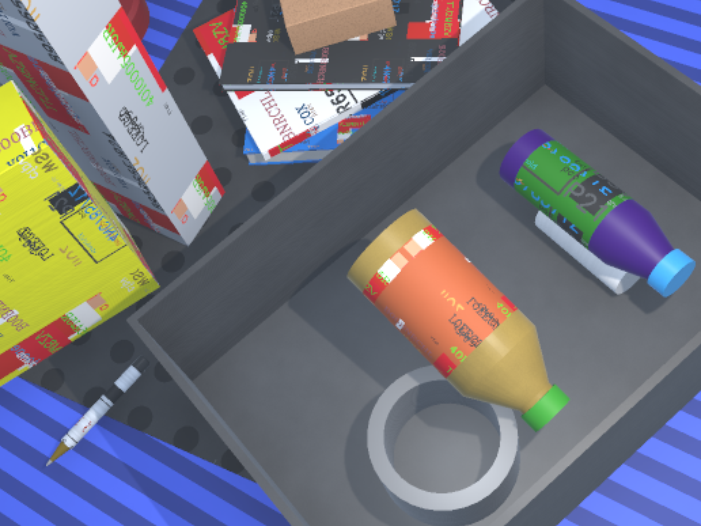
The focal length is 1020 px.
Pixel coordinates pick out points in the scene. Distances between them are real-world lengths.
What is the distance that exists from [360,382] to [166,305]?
0.158 m

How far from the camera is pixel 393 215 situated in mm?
803

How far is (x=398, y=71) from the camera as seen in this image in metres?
0.820

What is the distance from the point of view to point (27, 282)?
72.0cm

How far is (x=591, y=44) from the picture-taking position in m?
0.732

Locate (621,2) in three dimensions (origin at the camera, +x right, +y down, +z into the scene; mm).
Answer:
(227, -219, 861)

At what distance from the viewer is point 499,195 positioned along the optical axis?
794 mm

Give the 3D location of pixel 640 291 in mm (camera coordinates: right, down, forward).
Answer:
(207, 20, 739)

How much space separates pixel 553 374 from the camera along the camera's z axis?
0.722 m

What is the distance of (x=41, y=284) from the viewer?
0.731 m

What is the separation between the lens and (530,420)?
0.637m

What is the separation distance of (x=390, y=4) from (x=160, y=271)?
283mm

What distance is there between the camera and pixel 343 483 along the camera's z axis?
28.10 inches

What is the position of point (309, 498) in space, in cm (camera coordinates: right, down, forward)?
(-2.9, 16.4, 71.3)
